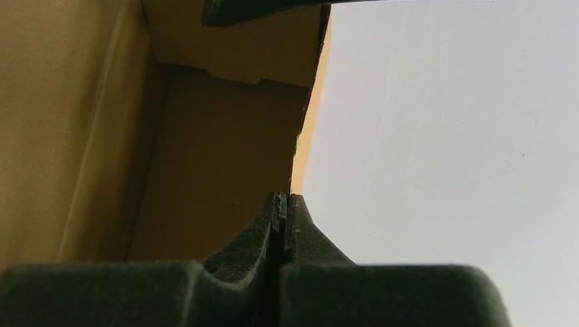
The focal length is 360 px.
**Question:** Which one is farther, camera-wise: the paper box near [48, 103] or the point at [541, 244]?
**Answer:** The point at [541, 244] is the farther one.

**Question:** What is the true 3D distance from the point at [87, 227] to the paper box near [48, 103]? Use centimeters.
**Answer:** It comes to 6.4 centimeters.

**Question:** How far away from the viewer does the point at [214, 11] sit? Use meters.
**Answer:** Close to 0.144 meters.

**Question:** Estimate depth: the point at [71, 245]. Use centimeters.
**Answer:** Around 15.8 centimeters.

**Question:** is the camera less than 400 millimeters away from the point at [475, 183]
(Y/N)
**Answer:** N.

